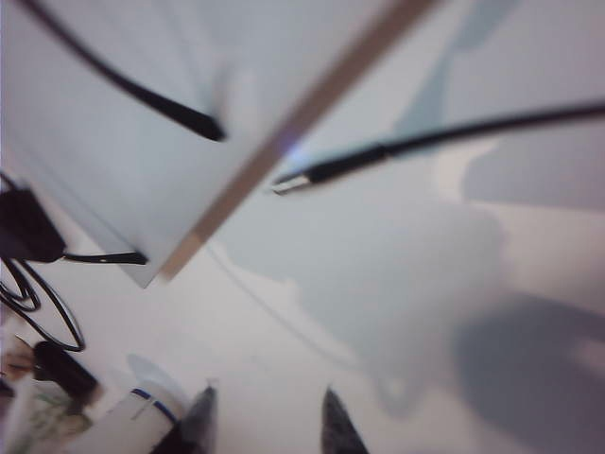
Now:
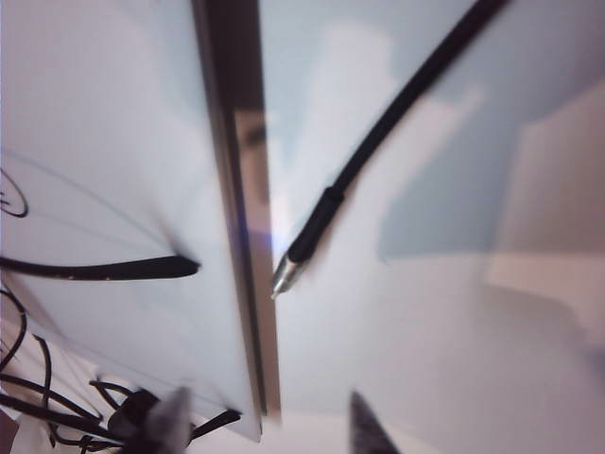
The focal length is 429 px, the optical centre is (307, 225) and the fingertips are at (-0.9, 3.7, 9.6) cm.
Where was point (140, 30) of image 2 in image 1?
out of view
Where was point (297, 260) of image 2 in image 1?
[312, 180]
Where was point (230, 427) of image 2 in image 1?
[123, 267]
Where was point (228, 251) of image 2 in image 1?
[257, 143]
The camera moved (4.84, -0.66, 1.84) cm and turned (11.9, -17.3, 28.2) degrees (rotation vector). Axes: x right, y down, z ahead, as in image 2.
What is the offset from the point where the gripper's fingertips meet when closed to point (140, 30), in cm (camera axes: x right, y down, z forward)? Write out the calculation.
Match in image 1: out of view, so can't triangulate
Estimated depth ≈ 9.3 cm
Right of the camera = (x − centre x) × depth / focal length = (140 − 307) × 9.3 / 429 = -3.6 cm
Down from the camera = (y − centre y) × depth / focal length = (30 − 225) × 9.3 / 429 = -4.2 cm
Offset = (right, down, depth) − fingertips = (-3.6, -4.2, 9.3) − (-0.9, 3.7, 9.6) = (-2.7, -7.9, -0.3) cm
Would closing now pinch that exact spot? no
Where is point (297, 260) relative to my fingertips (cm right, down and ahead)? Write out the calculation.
Match in image 1: (312, 180)
Lens distortion: small
Without the rotation = (312, 180) rotated by (-11.9, 17.3, -28.2) degrees = (440, 237)
Parallax in x = 440 − 297 = 143 px
Pixels from centre = 440 − 307 = 133 px
Depth = (focal length × move right − pixels from centre × move ahead) / parallax = (429 × 4.84 − 133 × 1.84) / 143 = (2076.36 − 244.72) / 143 = 1831.64 / 143 = 12.8 cm
Right of the camera = (x − centre x) × depth / focal length = (297 − 307) × 12.8 / 429 = -0.3 cm
Down from the camera = (y − centre y) × depth / focal length = (260 − 225) × 12.8 / 429 = 1.0 cm
Offset = (right, down, depth) − fingertips = (-0.3, 1.0, 12.8) − (-0.9, 3.7, 9.6) = (0.6, -2.7, 3.2) cm
Would closing now pinch that exact spot? no
